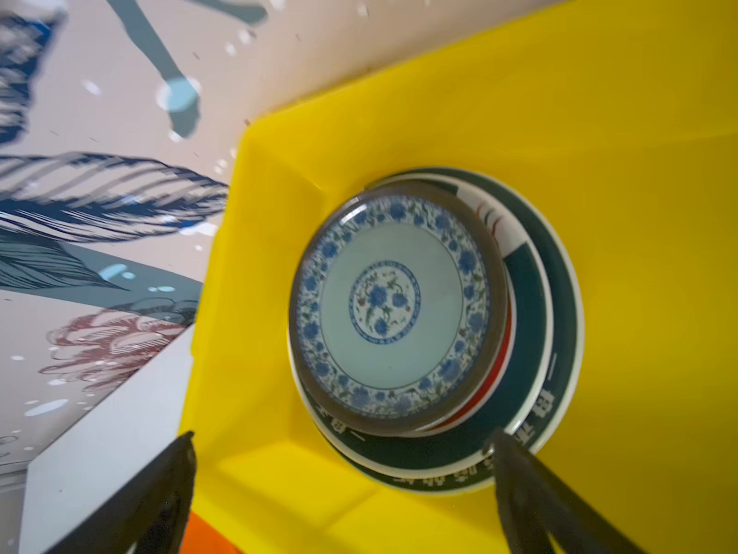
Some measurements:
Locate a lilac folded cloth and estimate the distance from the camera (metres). I can't tell, because I don't see any lilac folded cloth.
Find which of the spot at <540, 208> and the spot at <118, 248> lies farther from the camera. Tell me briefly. The spot at <118, 248>, it's more distant.
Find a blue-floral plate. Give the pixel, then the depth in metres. <394, 308>, 0.21 m
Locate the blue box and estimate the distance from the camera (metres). There isn't a blue box in this view.
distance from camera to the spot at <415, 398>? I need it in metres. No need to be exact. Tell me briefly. 0.19 m, roughly.
